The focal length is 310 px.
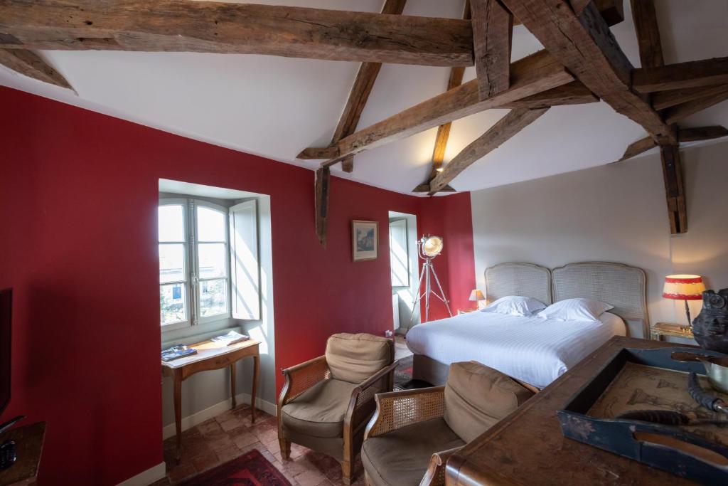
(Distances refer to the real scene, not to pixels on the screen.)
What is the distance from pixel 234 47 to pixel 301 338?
9.42ft

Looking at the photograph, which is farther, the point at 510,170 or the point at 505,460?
the point at 510,170

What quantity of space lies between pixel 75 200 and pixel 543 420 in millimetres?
2886

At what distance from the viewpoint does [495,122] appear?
3.84m

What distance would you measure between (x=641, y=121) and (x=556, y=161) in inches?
60.4

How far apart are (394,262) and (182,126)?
179 inches

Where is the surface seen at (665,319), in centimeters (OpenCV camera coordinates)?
(359, 91, 375)

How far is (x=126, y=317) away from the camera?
7.67ft

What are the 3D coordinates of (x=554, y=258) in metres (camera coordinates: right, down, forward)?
(2.77, 0.23, 4.57)

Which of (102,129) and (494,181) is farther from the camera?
(494,181)

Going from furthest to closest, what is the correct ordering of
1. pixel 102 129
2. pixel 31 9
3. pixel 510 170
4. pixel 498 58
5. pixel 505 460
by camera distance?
pixel 510 170 → pixel 102 129 → pixel 498 58 → pixel 31 9 → pixel 505 460

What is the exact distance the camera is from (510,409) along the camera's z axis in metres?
1.66

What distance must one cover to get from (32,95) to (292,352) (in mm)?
2932

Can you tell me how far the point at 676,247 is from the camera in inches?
145

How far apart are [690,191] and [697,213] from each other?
253 millimetres

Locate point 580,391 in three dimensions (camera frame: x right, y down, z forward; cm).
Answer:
(65, 44, 94)

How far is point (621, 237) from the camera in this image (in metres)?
4.06

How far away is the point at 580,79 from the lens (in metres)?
2.05

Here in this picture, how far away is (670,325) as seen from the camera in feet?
11.7

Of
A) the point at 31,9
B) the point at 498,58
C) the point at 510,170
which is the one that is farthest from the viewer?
the point at 510,170

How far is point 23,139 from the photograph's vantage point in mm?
1972

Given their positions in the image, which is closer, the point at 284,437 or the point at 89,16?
the point at 89,16

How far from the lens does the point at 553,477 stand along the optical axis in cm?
65
